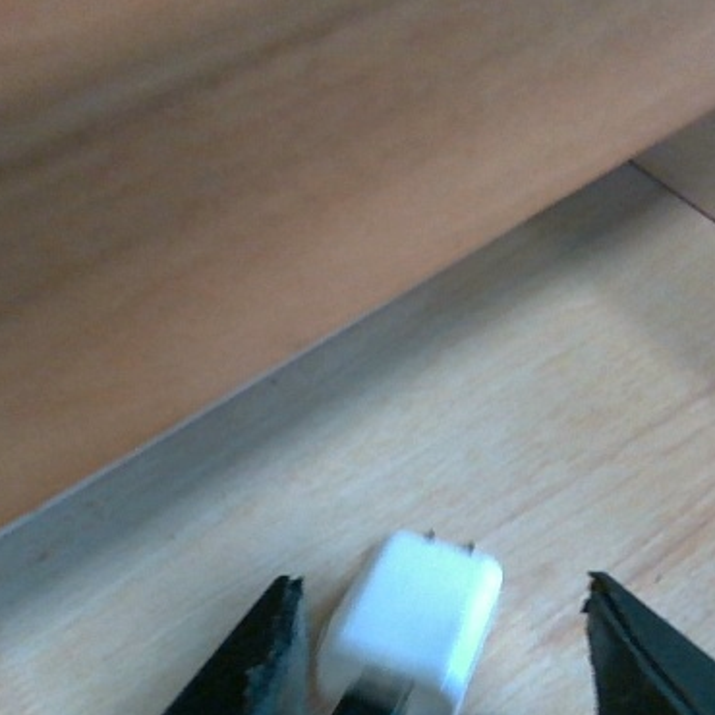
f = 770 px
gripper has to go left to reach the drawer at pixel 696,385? No
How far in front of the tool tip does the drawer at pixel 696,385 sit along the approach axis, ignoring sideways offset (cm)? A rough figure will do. 17
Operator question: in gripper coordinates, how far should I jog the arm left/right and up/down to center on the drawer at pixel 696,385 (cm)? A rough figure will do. right 11, down 5
